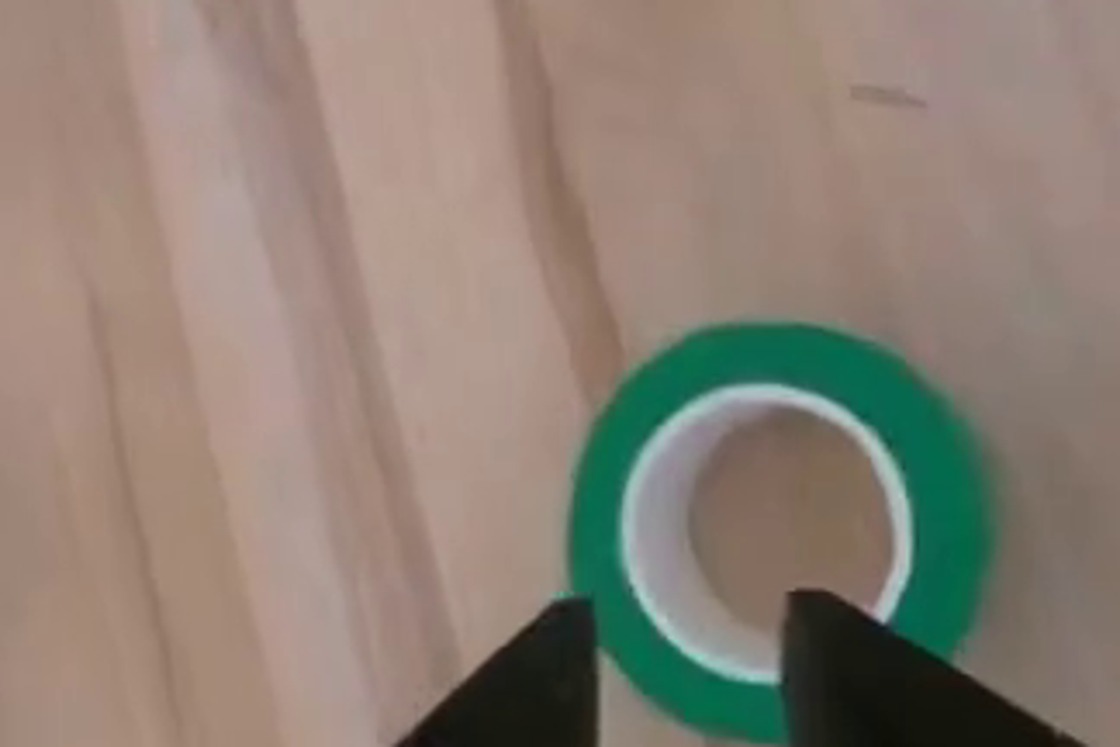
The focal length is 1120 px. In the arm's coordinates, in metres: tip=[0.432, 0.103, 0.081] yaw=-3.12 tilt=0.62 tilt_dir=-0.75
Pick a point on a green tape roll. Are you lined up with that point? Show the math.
Green tape roll: pixel (738, 371)
Spot straight below the gripper: (874, 586)
Error right in the picture ≈ -0.014 m
Error up in the picture ≈ 0.032 m
Picture right, in the arm's axes = (cos(yaw), sin(yaw)) = (cos(-3.12), sin(-3.12)) = (-1.000, -0.022)
Picture up, in the arm's axes = (-sin(yaw), cos(yaw)) = (0.022, -1.000)
Move = error right × picture right + error up × picture up = -0.014 × (-1.000, -0.022) + 0.032 × (0.022, -1.000) = (0.015, -0.032) m
Goal = tip + move = (0.432, 0.103) + (0.015, -0.032) = (0.447, 0.071) m
Distance to move = √(0.015² + (-0.032)²) = 0.035 m
Lined up (within 0.02 m)? 0.035 ≥ 0.02, so no
